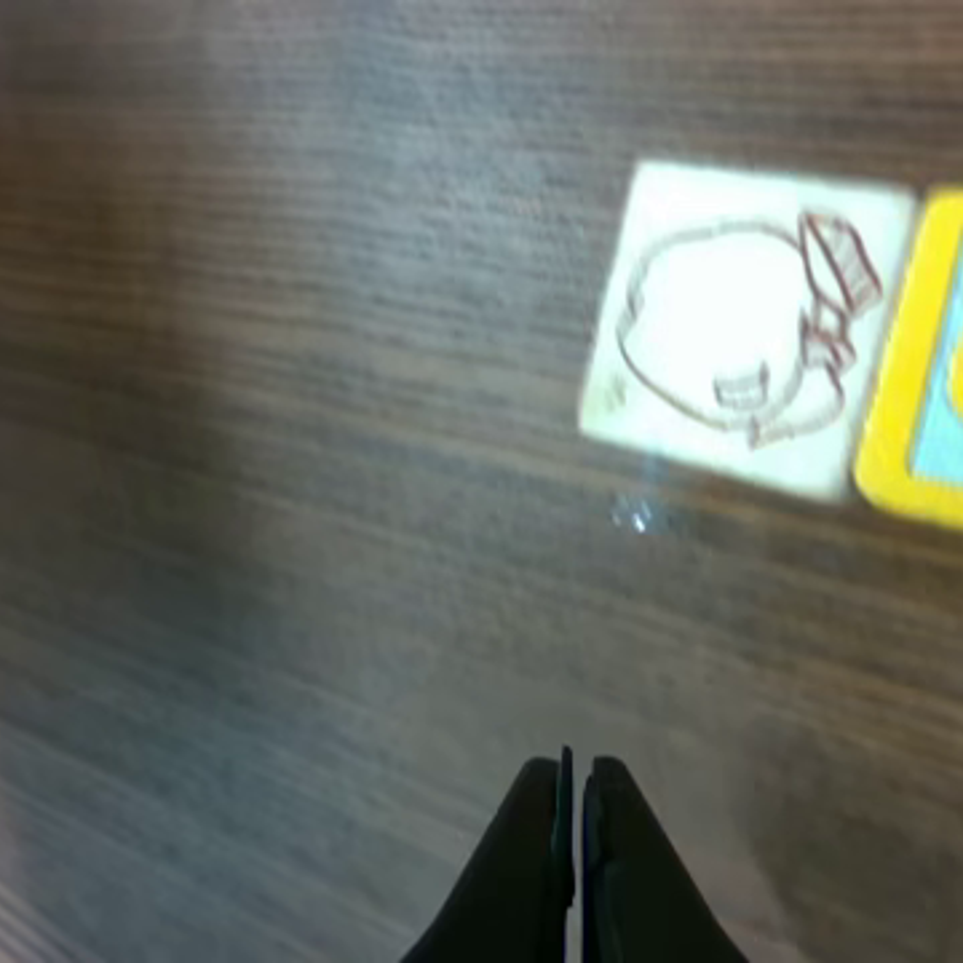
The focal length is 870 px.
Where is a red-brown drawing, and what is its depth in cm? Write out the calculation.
Position in the image: (753, 292)
Edges: (632, 276), (855, 353)
Size in pixels = √((855 - 632)² + (353 - 276)²) = 236 px
True size ≈ 2.5 cm
Distance = focal length · true size / size in pixels = 870 · 2.5 / 236 = 9.2 cm
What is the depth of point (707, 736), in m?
0.12
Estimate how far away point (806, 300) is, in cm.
8.6
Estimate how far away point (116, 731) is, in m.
0.17
